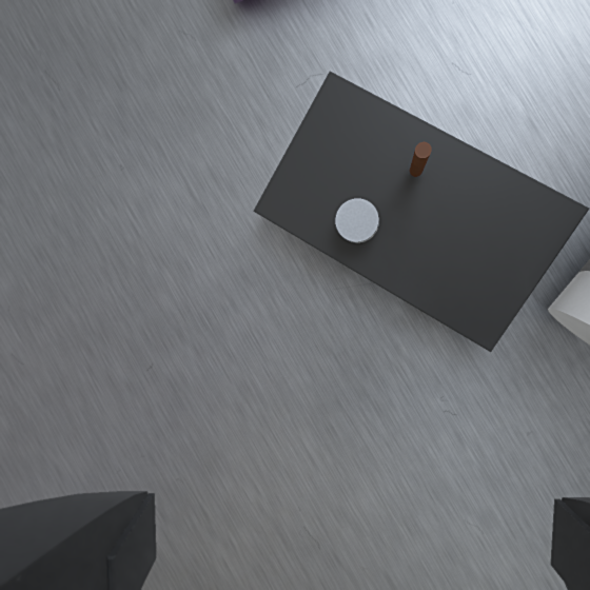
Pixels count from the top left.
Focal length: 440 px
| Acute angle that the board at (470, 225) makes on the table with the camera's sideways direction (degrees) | 31 deg |
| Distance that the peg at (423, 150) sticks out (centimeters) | 2.9 centimetres |
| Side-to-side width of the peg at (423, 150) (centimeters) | 0.5 centimetres |
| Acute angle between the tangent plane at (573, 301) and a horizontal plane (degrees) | 78 deg |
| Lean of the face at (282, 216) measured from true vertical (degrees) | 90 deg |
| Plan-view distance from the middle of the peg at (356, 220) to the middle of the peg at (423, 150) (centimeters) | 2.7 centimetres |
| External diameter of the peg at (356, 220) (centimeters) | 1.5 centimetres |
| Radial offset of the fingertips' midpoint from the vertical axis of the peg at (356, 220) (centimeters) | 7.0 centimetres |
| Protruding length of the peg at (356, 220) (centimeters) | 0.9 centimetres |
